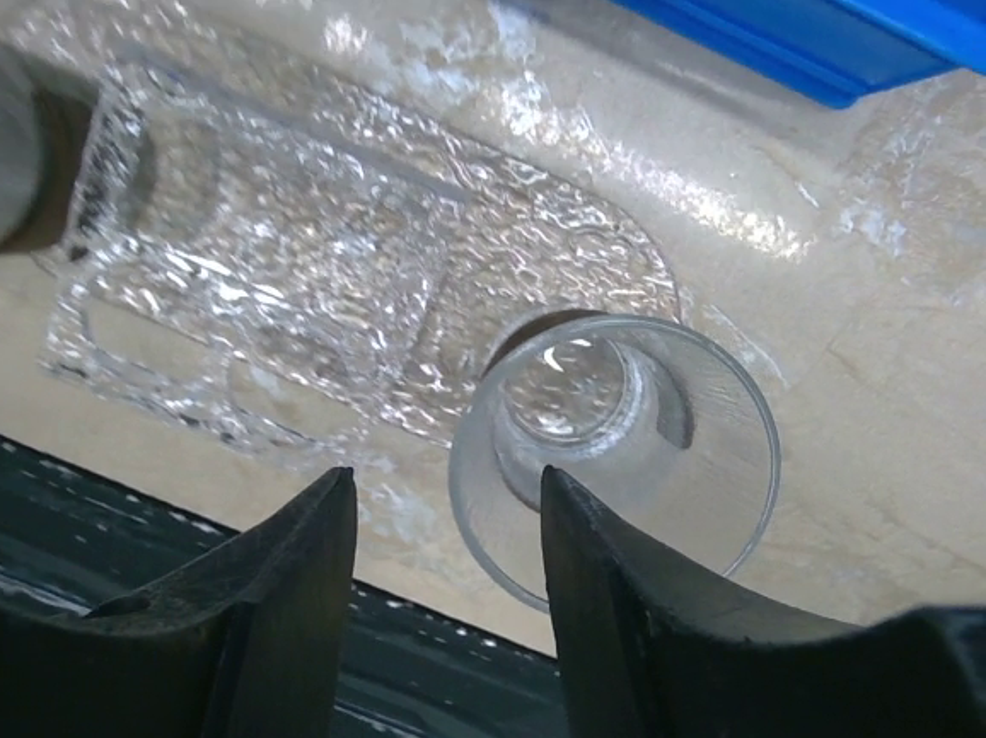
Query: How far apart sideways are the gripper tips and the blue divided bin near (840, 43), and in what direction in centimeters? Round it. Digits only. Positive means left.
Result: -12
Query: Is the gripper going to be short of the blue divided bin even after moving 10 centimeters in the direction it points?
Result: Yep
